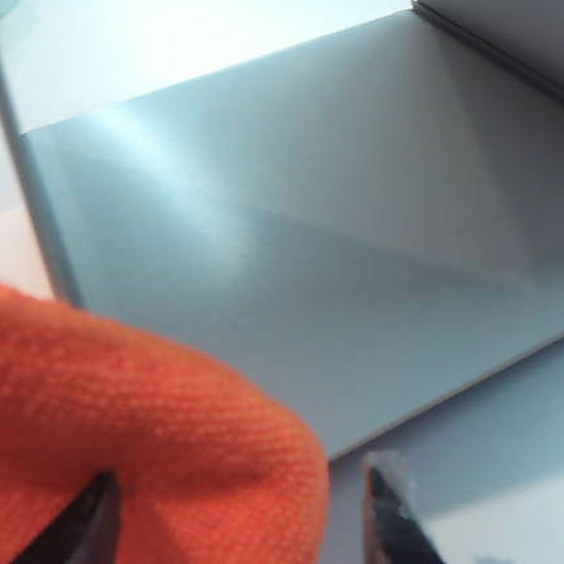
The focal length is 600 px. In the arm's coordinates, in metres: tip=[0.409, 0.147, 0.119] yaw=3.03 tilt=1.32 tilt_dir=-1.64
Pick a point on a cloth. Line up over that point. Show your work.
Cloth: pixel (13, 396)
Where the gripper would land: (270, 524)
Error right in the image ≈ -0.032 m
Error up in the image ≈ 0.006 m
Image right, in the arm's axes = (cos(yaw), sin(yaw)) = (cos(3.03), sin(3.03)) = (-0.994, 0.111)
Image up, in the arm's axes = (-sin(yaw), cos(yaw)) = (-0.111, -0.994)
Move = error right * image right + error up * image up = -0.032 * (-0.994, 0.111) + 0.006 * (-0.111, -0.994) = (0.031, -0.010) m
Target = tip + move = (0.409, 0.147) + (0.031, -0.010) = (0.440, 0.137) m
Distance to move = sqrt(0.031^2 + (-0.010)^2) = 0.033 m
Lined up already (within 0.02 m)? 0.033 >= 0.02, so no
